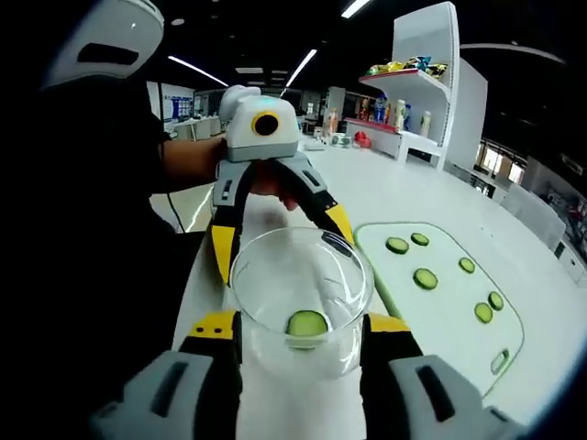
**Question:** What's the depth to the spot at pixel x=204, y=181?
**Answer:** 29.3 cm

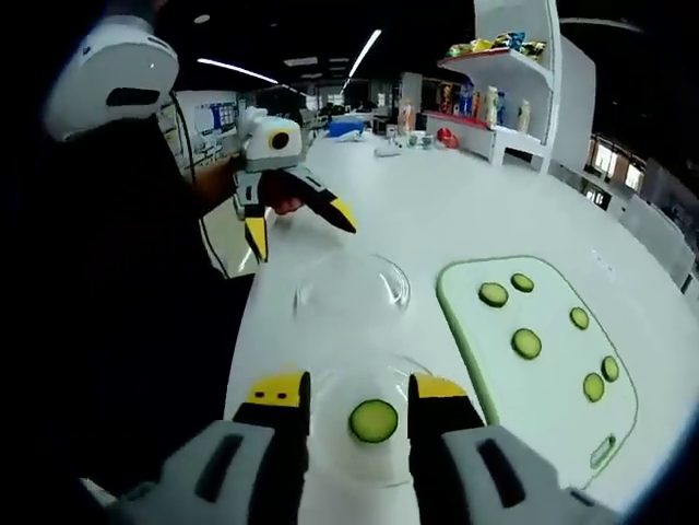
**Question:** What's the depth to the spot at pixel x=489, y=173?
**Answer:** 62.9 cm

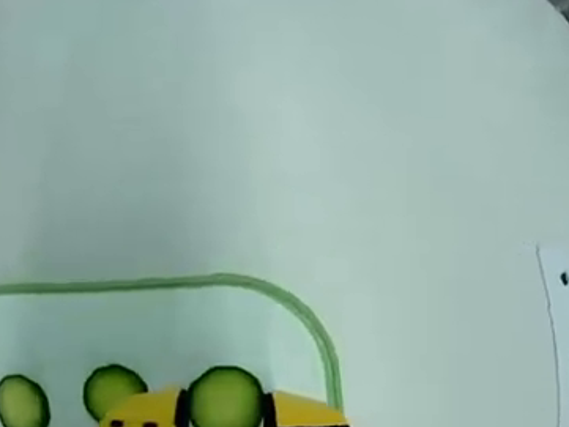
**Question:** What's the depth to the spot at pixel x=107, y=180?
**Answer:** 16.4 cm

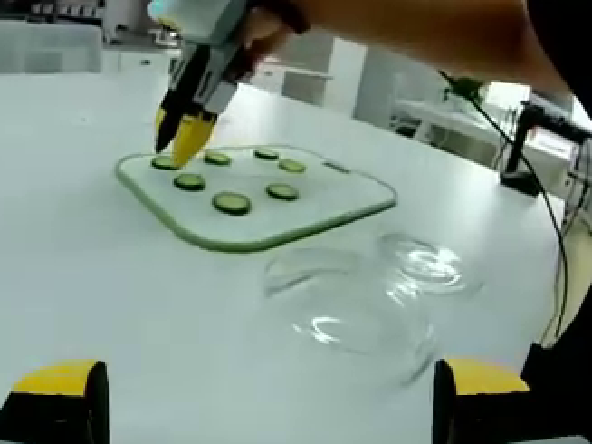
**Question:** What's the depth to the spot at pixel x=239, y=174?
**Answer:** 40.1 cm

